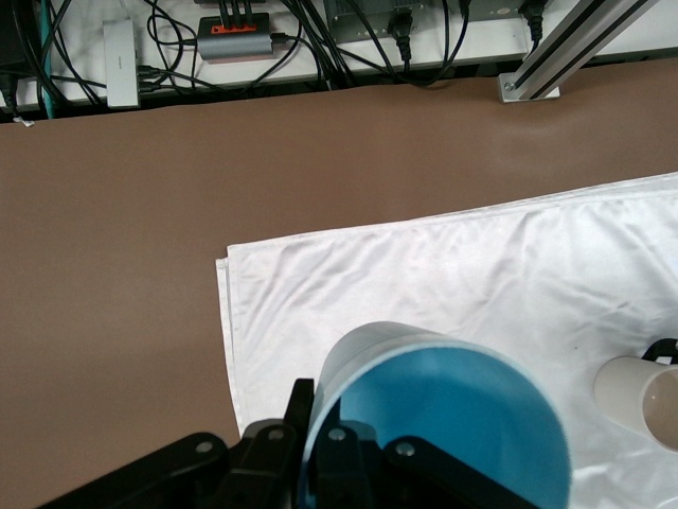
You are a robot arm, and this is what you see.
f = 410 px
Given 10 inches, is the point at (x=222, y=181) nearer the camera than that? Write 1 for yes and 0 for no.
0
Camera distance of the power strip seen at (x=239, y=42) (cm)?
Roughly 52.8 centimeters.
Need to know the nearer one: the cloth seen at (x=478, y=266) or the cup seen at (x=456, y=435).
The cup is the nearer one.
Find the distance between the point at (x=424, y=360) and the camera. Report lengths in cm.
Roughly 20.4 centimeters from the viewpoint.
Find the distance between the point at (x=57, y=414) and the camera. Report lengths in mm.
It's about 496 millimeters away.
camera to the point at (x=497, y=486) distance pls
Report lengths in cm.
9.6 centimeters or so.
